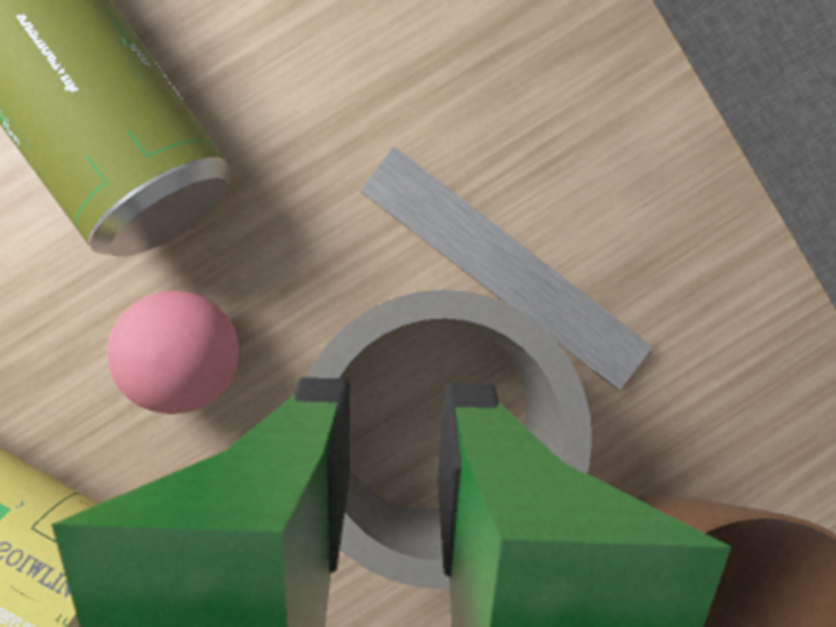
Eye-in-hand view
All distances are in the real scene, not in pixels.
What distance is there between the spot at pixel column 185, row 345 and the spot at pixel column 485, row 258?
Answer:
Approx. 11.3 cm.
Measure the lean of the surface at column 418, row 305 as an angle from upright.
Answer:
Approx. 90 degrees.
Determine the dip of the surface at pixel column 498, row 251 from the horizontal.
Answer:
Approx. 0 degrees.
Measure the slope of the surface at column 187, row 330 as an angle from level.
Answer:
Approx. 37 degrees.
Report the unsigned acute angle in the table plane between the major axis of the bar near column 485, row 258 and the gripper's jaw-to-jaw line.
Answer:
Approx. 35 degrees.
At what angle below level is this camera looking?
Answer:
Approx. 86 degrees.
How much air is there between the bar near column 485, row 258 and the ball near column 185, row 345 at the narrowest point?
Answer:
Approx. 6.8 cm.
